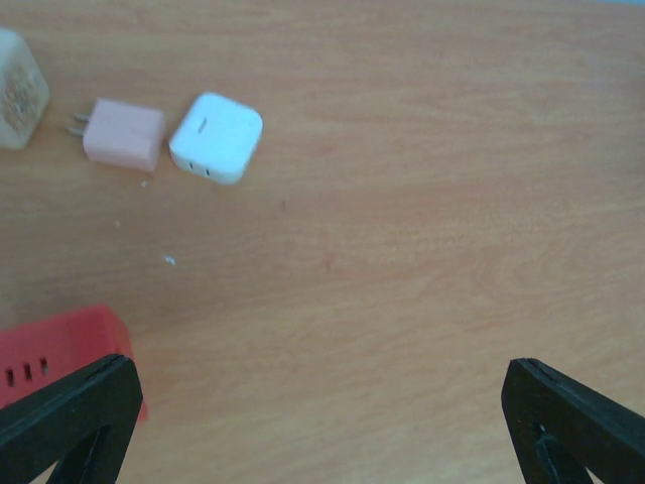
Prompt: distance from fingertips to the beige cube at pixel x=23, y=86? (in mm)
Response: 278

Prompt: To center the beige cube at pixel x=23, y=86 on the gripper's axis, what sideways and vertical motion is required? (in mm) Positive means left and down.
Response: 193, -51

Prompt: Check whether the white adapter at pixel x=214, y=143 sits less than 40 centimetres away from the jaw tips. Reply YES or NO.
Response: YES

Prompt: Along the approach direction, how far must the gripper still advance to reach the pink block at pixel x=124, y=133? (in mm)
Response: 194

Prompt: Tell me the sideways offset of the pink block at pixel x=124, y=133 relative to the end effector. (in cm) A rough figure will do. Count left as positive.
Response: 13

